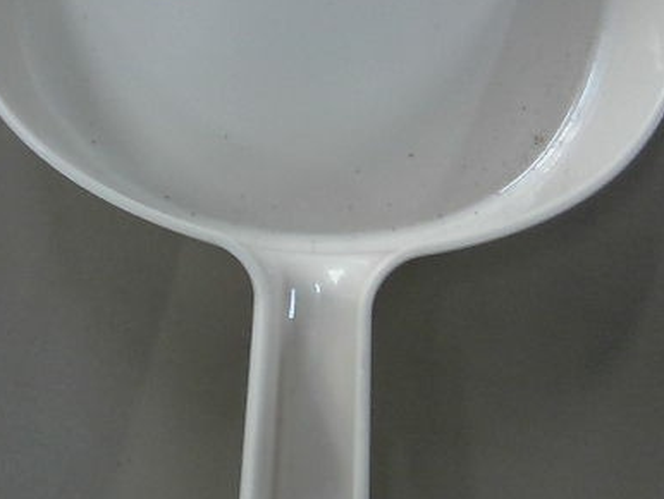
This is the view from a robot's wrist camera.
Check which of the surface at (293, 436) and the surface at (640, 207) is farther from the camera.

surface at (640, 207)

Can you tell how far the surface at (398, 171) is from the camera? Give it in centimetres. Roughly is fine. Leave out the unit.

28

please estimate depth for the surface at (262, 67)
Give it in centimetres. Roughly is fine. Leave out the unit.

28

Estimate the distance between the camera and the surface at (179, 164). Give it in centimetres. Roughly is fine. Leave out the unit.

27

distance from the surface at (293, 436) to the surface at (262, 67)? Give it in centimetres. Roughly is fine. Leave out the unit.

15

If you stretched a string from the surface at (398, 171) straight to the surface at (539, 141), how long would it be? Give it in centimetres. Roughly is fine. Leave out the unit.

5

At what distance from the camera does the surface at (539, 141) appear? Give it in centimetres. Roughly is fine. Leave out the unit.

28

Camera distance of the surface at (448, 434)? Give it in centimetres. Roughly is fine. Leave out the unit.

26

